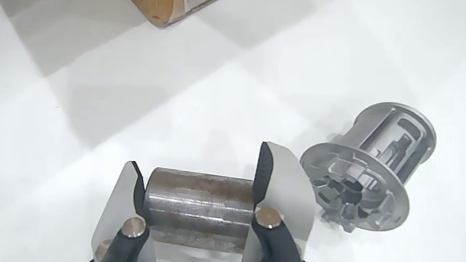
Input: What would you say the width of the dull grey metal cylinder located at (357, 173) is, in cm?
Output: I'd say 5.0 cm.
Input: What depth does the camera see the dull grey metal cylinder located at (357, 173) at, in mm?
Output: Depth: 119 mm.
